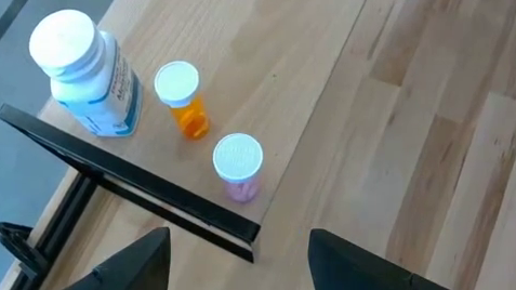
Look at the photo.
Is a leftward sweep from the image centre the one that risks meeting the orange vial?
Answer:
Yes
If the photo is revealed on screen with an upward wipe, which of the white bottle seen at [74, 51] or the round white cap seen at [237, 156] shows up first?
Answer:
The round white cap
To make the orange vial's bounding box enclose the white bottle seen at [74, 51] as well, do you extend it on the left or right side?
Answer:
Left
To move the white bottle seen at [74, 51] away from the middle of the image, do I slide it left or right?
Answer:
Left
